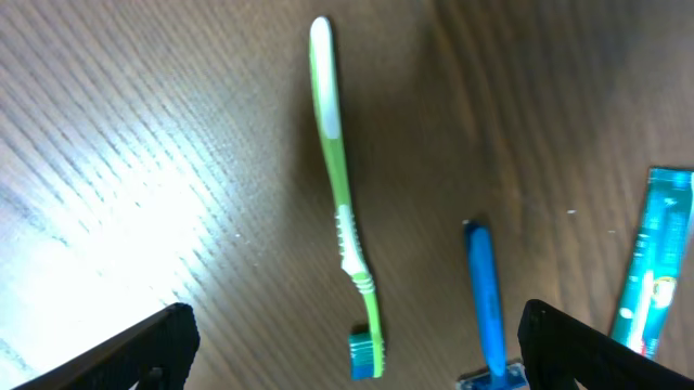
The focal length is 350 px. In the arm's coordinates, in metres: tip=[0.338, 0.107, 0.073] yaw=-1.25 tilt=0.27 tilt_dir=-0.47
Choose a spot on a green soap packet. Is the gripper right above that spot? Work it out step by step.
Green soap packet: pixel (666, 216)
Going straight down, the gripper lands at: (315, 218)
Offset right in the picture ≈ 0.196 m
Offset up in the picture ≈ -0.003 m
Picture right, in the arm's axes = (cos(yaw), sin(yaw)) = (cos(-1.25), sin(-1.25)) = (0.315, -0.949)
Picture up, in the arm's axes = (-sin(yaw), cos(yaw)) = (0.949, 0.315)
Move = offset right × picture right + offset up × picture up = 0.196 × (0.315, -0.949) + (-0.003) × (0.949, 0.315) = (0.059, -0.187) m
Goal = tip + move = (0.338, 0.107) + (0.059, -0.187) = (0.397, -0.080) m
Distance to move = √(0.059² + (-0.187)²) = 0.196 m
Lined up (within 0.02 m)? 0.196 ≥ 0.02, so no
